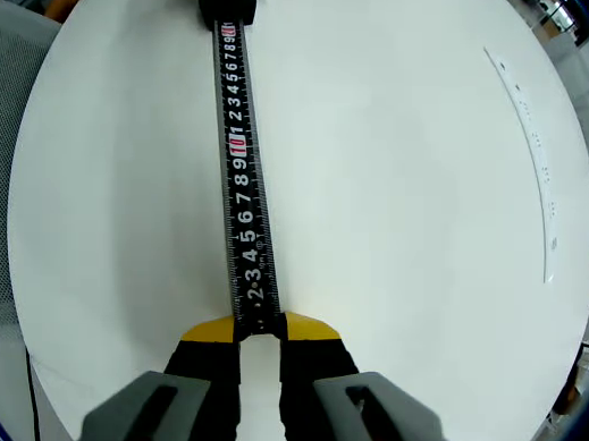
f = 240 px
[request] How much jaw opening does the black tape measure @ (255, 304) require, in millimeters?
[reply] ~19 mm.
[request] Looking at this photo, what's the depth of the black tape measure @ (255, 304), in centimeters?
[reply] ~10.9 cm.
